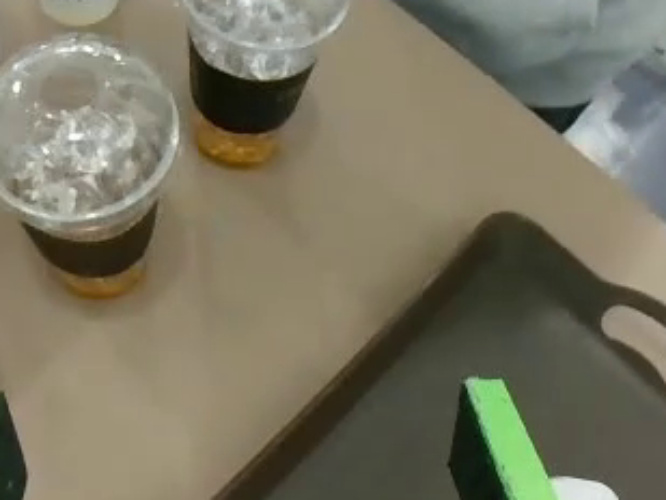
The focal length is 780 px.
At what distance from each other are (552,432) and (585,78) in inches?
12.87

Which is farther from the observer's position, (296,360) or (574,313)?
(574,313)

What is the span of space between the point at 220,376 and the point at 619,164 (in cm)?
156.8

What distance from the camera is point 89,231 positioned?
33.6 cm

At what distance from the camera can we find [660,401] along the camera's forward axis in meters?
0.486

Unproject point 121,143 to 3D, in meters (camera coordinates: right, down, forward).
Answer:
(-0.087, -0.043, 0.312)

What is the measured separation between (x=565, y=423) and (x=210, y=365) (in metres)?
0.221

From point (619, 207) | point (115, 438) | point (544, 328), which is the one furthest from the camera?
point (619, 207)

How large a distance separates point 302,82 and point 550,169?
0.217m

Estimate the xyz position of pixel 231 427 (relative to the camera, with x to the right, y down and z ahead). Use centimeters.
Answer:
(-5.7, 10.1, 43.1)

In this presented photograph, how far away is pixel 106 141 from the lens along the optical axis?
308 millimetres

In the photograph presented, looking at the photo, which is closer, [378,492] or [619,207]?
[378,492]

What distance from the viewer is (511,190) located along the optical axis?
536mm

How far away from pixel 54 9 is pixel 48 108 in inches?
10.30

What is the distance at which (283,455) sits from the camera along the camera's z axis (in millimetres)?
411

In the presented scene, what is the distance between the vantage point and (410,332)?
0.462 metres

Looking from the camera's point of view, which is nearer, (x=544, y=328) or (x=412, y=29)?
(x=544, y=328)

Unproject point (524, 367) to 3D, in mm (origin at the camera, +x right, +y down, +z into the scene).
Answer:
(120, 75, 477)

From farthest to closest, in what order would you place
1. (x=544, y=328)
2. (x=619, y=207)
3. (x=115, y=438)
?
1. (x=619, y=207)
2. (x=544, y=328)
3. (x=115, y=438)

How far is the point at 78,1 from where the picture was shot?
1.655 ft

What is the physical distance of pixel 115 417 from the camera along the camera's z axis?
420 mm

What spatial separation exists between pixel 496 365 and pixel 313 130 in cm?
19.8

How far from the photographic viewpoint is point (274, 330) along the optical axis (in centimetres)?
46.1
